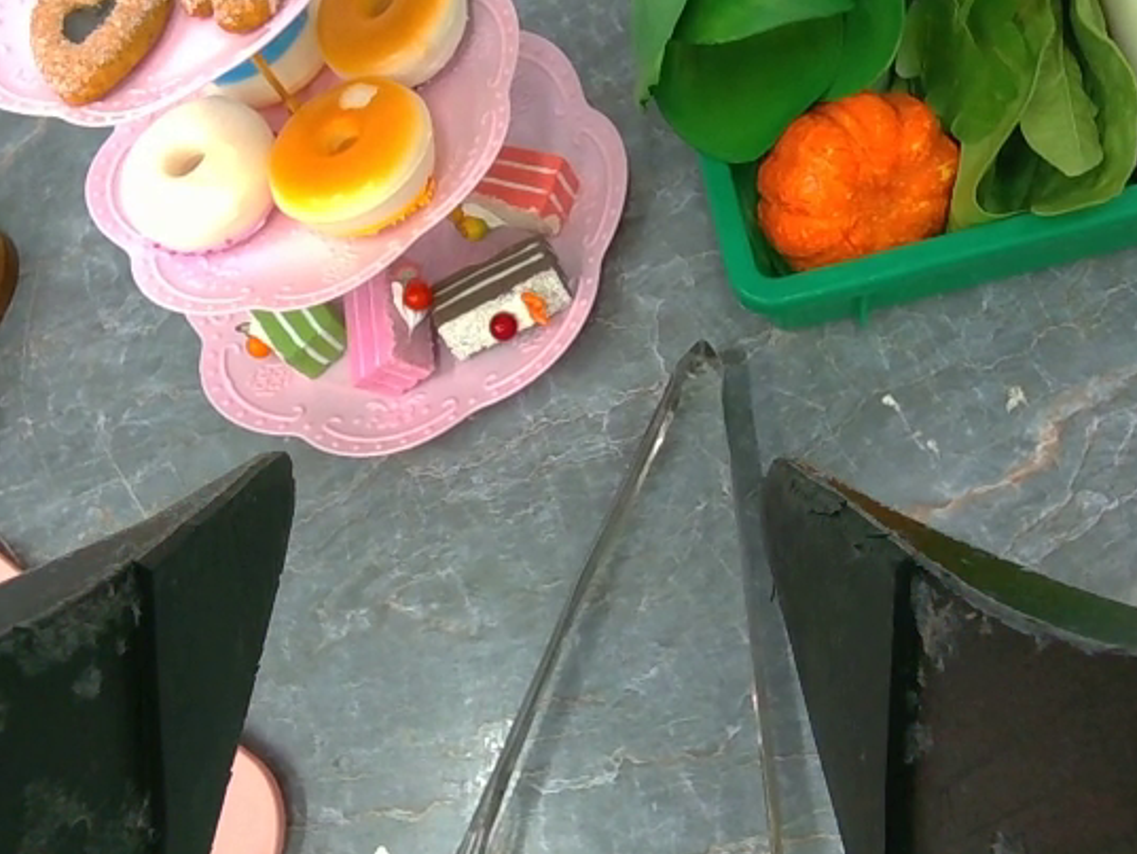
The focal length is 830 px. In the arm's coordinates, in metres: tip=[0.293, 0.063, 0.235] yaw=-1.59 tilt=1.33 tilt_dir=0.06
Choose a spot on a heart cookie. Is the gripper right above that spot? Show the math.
Heart cookie: at (98, 24)
Spot straight below the gripper: (697, 633)
Offset right in the image ~ -0.140 m
Offset up in the image ~ 0.164 m
Image right, in the arm's axes = (cos(yaw), sin(yaw)) = (cos(-1.59), sin(-1.59)) = (-0.019, -1.000)
Image up, in the arm's axes = (-sin(yaw), cos(yaw)) = (1.000, -0.019)
Move = offset right * image right + offset up * image up = -0.140 * (-0.019, -1.000) + 0.164 * (1.000, -0.019) = (0.167, 0.137) m
Goal = tip + move = (0.293, 0.063) + (0.167, 0.137) = (0.460, 0.200) m
Length of the move = sqrt(0.167**2 + 0.137**2) = 0.216 m
Lined up (within 0.02 m)? 0.216 >= 0.02, so no
